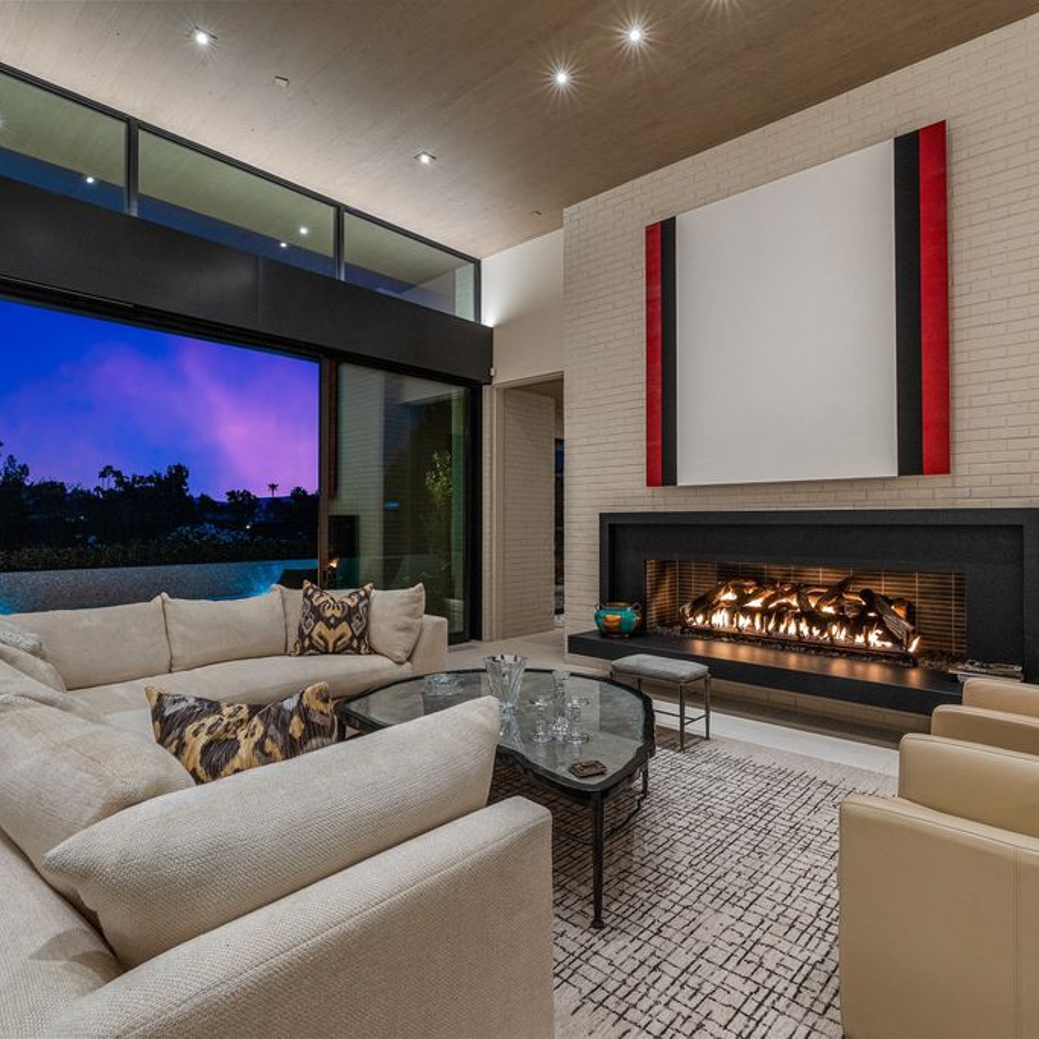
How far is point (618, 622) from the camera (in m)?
4.465
